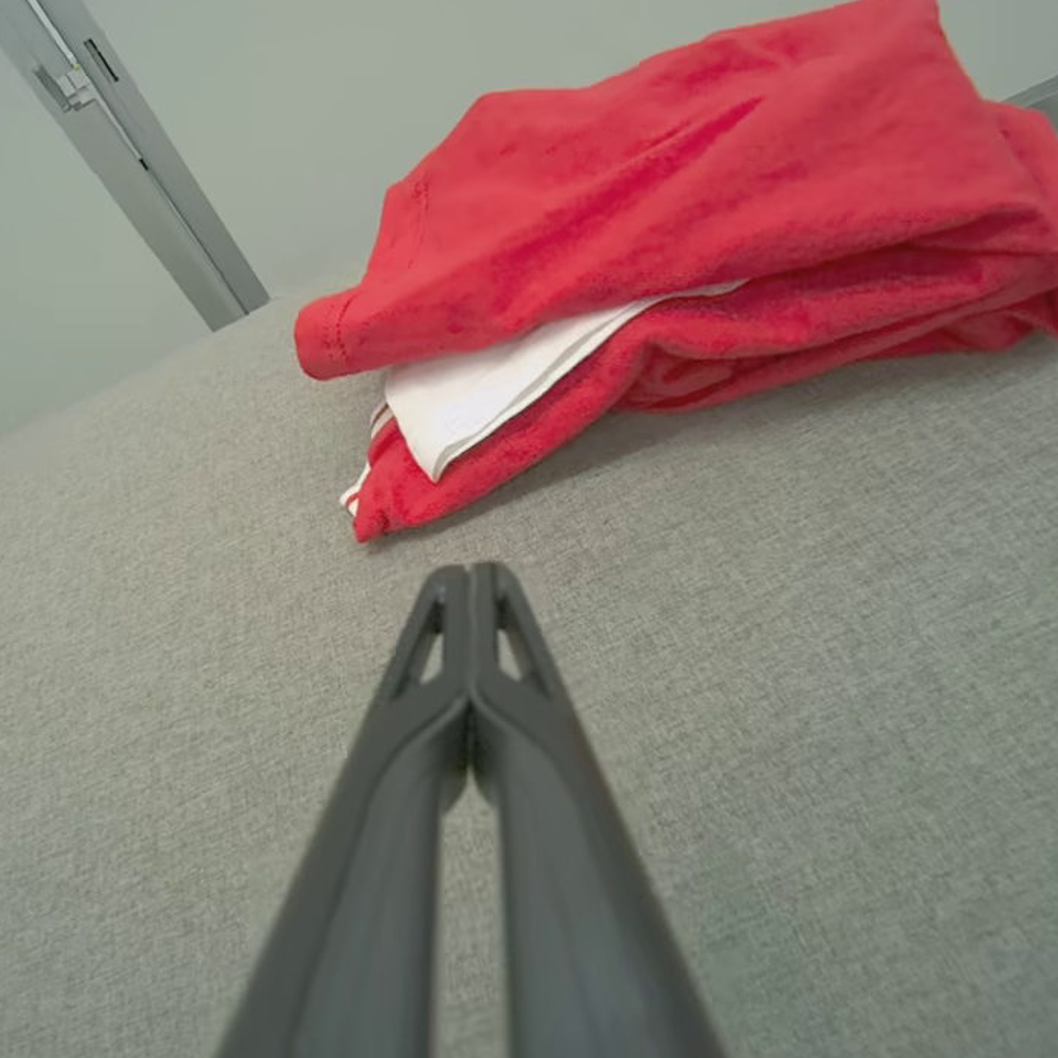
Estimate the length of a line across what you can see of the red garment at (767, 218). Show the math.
Actual size ≈ 21.6 cm
Edge pixels: (297, 356), (1055, 135)
Size in the image = √((1055 - 297)² + (356 - 135)²) = 790 px
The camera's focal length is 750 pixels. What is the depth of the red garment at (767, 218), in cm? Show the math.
Depth = focal length · actual size / size in the image = 750 · 21.6 / 790 = 20.5 cm
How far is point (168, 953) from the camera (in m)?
0.184
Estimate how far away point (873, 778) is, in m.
0.151
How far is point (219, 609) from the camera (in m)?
0.250
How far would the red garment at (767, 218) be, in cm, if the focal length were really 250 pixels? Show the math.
Depth = focal length · actual size / size in the image = 250 · 21.6 / 790 = 6.8 cm
